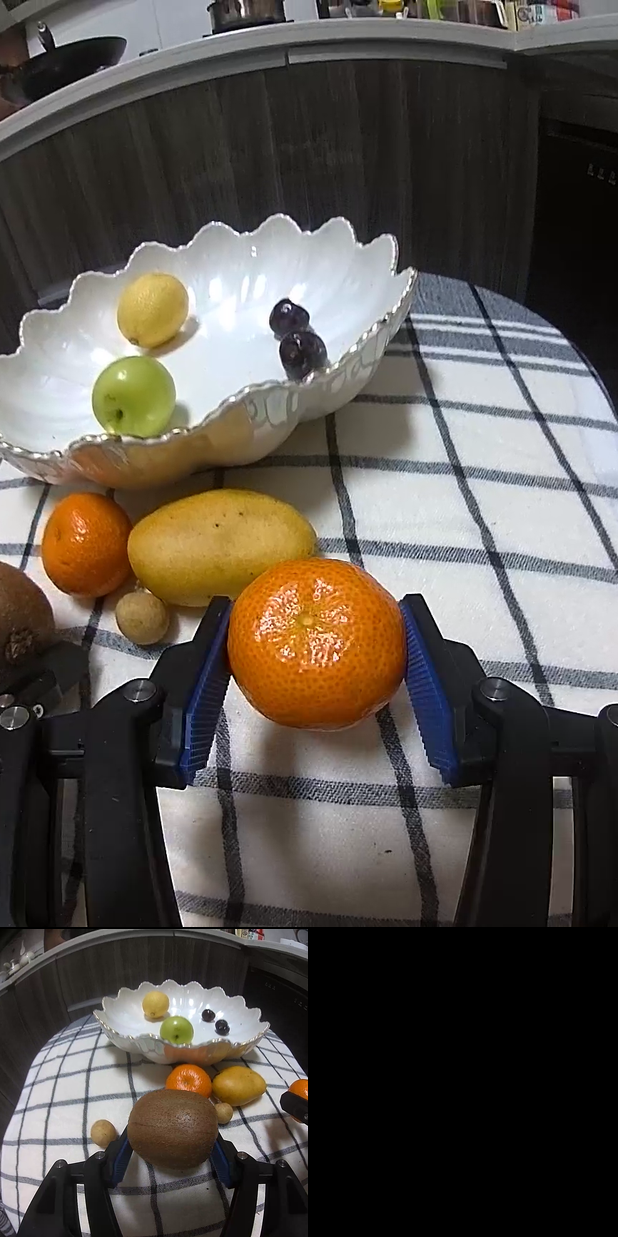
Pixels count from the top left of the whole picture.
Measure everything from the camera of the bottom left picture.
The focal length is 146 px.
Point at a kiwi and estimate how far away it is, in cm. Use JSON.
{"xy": [172, 1128], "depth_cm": 7.6}
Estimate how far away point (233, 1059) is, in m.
0.217
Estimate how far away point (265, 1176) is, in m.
0.059
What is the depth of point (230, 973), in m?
0.547
